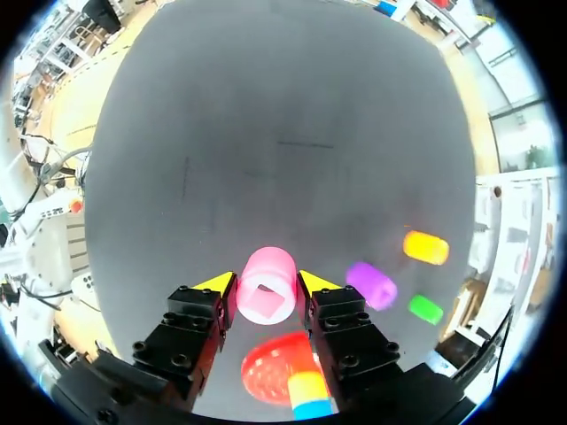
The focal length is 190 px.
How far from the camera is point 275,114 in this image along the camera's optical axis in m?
0.175

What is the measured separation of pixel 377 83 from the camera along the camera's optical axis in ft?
0.574

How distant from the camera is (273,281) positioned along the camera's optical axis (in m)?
0.095

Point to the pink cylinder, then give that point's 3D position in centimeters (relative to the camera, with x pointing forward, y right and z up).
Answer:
(267, 285), at (9.5, -0.3, -4.3)

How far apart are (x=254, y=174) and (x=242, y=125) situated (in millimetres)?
53

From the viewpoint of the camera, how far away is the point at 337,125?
0.582 feet

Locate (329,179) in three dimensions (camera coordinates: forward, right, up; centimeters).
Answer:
(18.0, 5.6, 2.8)

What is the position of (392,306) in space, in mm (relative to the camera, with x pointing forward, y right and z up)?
(191, 165, -137)

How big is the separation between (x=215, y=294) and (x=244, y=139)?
0.474 feet

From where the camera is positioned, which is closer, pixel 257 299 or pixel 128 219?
pixel 257 299

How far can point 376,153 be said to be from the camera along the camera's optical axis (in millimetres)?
180

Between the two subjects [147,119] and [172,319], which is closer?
[172,319]

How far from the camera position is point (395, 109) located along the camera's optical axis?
0.177 m

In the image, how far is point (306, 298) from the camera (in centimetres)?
8.6

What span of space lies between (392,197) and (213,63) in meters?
0.266

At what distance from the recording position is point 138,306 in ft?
0.595

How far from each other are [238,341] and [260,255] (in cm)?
15.8
